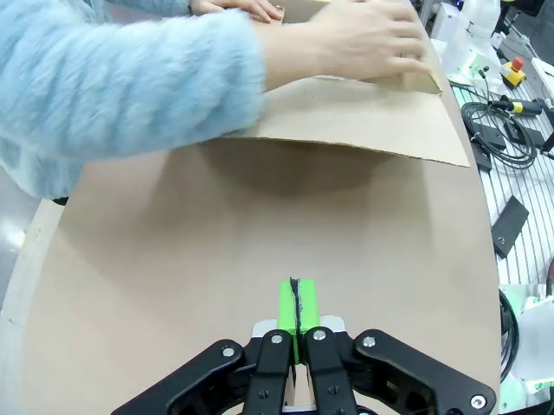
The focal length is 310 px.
### Is the point at 485,60 nearer than 30 cm to the camera or not?
No

### Say the depth of the point at 306,290. [centimeters]
13.5

### how far past the point at 342,267 is the point at 446,189, depth-wise
[centimeters]
5.2

